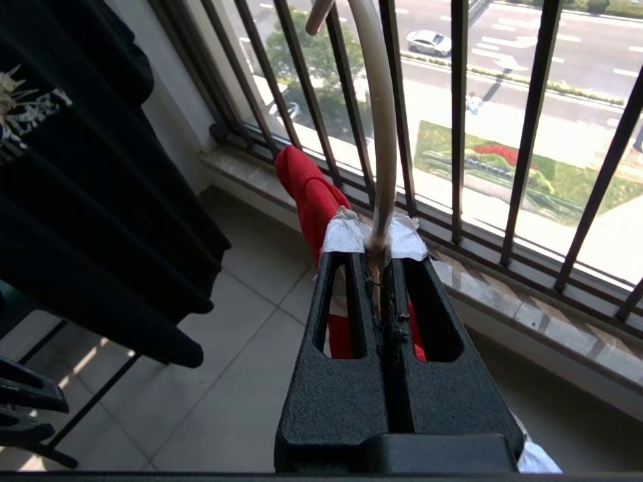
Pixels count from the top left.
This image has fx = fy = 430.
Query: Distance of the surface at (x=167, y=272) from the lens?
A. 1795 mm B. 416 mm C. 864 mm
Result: C. 864 mm
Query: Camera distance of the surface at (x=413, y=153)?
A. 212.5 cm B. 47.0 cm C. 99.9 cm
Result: C. 99.9 cm
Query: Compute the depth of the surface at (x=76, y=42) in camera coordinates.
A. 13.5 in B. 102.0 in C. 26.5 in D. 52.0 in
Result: C. 26.5 in
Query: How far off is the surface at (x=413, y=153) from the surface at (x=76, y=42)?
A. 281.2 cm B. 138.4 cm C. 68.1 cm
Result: C. 68.1 cm
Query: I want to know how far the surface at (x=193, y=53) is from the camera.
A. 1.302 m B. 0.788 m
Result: A. 1.302 m
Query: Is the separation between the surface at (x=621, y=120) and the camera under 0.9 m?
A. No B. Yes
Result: B. Yes
